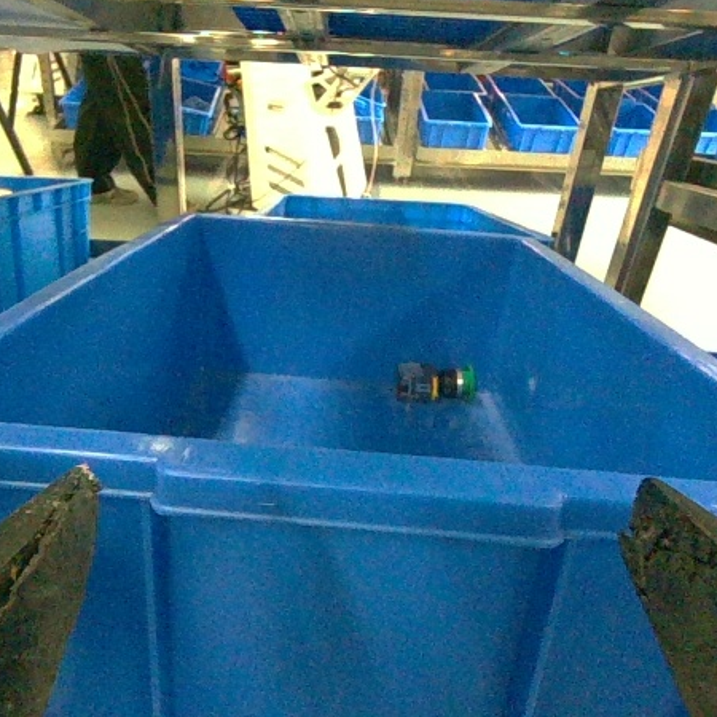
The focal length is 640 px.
Query: How far to go forward till I'm level with the deep blue container @ 321,545, in inches?
Result: 3 inches.
Query: If I want the fingers aimed exactly at the deep blue container @ 321,545, how do I shift them without going forward, in inches?
Result: Left by 0 inches / down by 4 inches.
